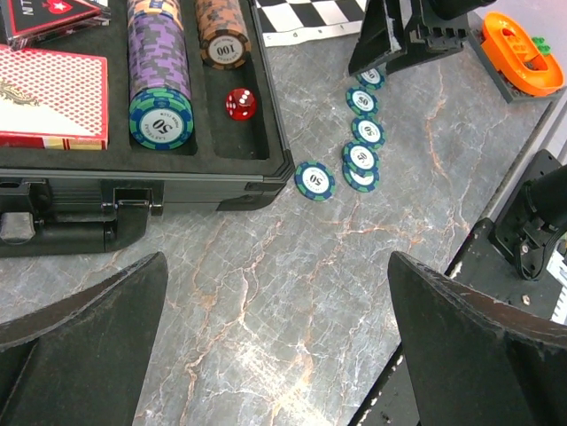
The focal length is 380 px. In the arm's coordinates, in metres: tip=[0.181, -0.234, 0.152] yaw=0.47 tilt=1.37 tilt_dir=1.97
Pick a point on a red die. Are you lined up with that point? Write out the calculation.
Red die: pixel (240, 104)
Where the gripper would land if lowered straight down: (210, 328)
Error right in the picture ≈ -0.001 m
Error up in the picture ≈ 0.152 m
Picture right, in the arm's axes = (cos(yaw), sin(yaw)) = (cos(0.47), sin(0.47)) = (0.892, 0.453)
Picture up, in the arm's axes = (-sin(yaw), cos(yaw)) = (-0.453, 0.892)
Move = error right × picture right + error up × picture up = -0.001 × (0.892, 0.453) + 0.152 × (-0.453, 0.892) = (-0.070, 0.135) m
New position = tip + move = (0.181, -0.234) + (-0.070, 0.135) = (0.111, -0.099) m
Length of the move = √((-0.070)² + 0.135²) = 0.152 m
Lined up (within 0.02 m)? 0.152 ≥ 0.02, so no
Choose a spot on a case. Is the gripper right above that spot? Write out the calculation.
Case: pixel (78, 182)
Where the gripper would land if lowered straight down: (210, 328)
Error right in the picture ≈ -0.092 m
Error up in the picture ≈ 0.061 m
Picture right, in the arm's axes = (cos(yaw), sin(yaw)) = (cos(0.47), sin(0.47)) = (0.892, 0.453)
Picture up, in the arm's axes = (-sin(yaw), cos(yaw)) = (-0.453, 0.892)
Move = error right × picture right + error up × picture up = -0.092 × (0.892, 0.453) + 0.061 × (-0.453, 0.892) = (-0.110, 0.013) m
New position = tip + move = (0.181, -0.234) + (-0.110, 0.013) = (0.071, -0.221) m
Length of the move = √((-0.110)² + 0.013²) = 0.111 m
Lined up (within 0.02 m)? 0.111 ≥ 0.02, so no
